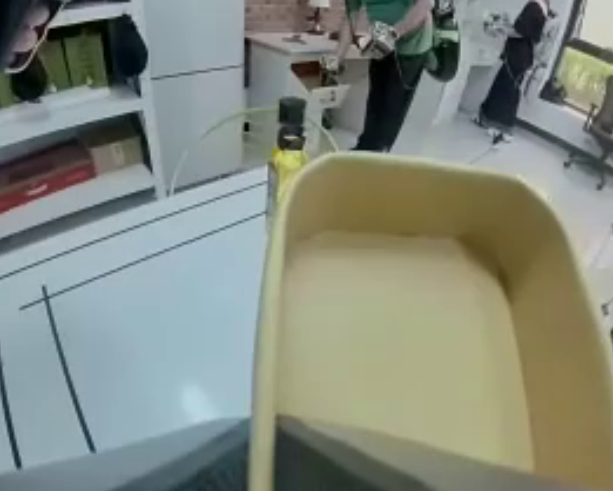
(1) Does the spot at pixel (252, 92) appear deeper in the image than the spot at pixel (294, 146)? Yes or no?
Solution: Yes
(2) How far is the spot at pixel (311, 64) from me, looking through this camera?
Solution: 2.14 meters
(3) The spot at pixel (41, 104) is less than 0.8 meters from camera, true? Yes or no?
Solution: No
